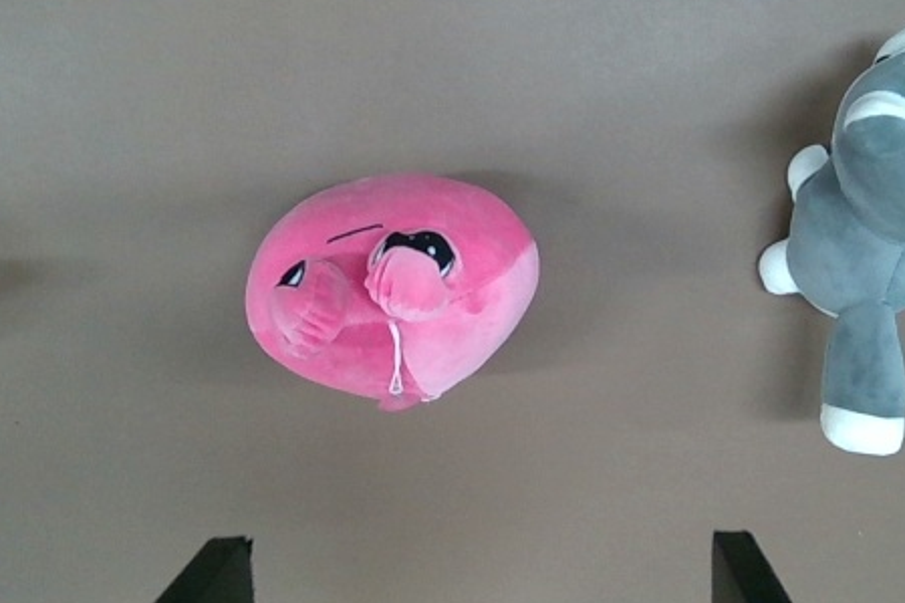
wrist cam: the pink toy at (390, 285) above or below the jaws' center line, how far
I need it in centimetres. Up 2 cm
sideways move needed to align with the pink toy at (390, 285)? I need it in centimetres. Left 6 cm
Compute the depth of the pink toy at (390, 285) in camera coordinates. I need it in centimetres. 40 cm
